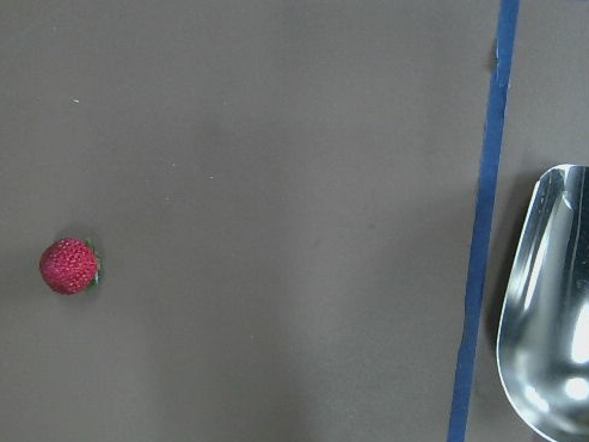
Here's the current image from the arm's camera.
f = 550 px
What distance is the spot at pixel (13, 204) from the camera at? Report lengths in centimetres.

Relative to the camera, the spot at pixel (13, 204) sits at a depth of 33.1 cm.

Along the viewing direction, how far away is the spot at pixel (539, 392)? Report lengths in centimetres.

The depth of the spot at pixel (539, 392) is 29.5 cm.

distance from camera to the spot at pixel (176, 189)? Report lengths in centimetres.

The distance from the camera to the spot at pixel (176, 189) is 32.3 cm.

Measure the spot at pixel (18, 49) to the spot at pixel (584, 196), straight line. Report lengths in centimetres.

The spot at pixel (18, 49) and the spot at pixel (584, 196) are 32.9 cm apart.

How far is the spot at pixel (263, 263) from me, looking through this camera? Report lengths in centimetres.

From the viewpoint of this photo, the spot at pixel (263, 263) is 32.3 cm away.

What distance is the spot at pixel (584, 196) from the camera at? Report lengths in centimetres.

From the viewpoint of this photo, the spot at pixel (584, 196) is 29.8 cm away.

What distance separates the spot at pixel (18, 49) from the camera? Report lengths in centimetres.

The spot at pixel (18, 49) has a depth from the camera of 32.3 cm.

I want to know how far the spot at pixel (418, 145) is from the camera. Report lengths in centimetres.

The camera sees the spot at pixel (418, 145) at a depth of 31.1 cm.

